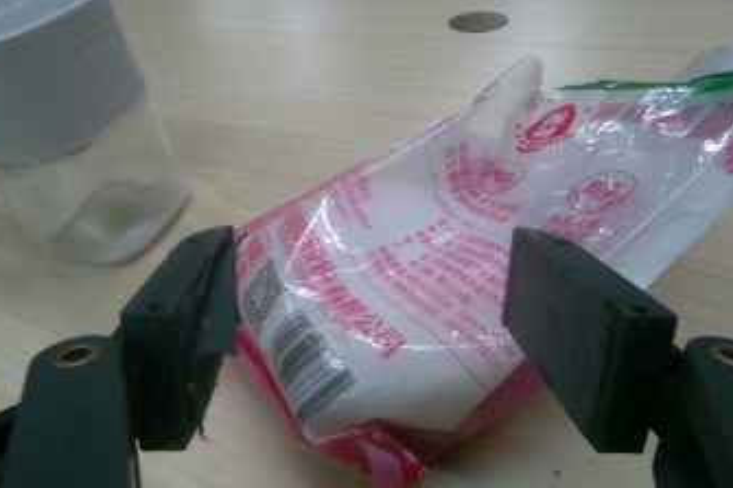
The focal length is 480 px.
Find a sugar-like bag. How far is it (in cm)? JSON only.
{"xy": [456, 259], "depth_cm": 14.9}
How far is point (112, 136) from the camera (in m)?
0.211
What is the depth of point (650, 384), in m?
0.067
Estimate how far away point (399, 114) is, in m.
0.313
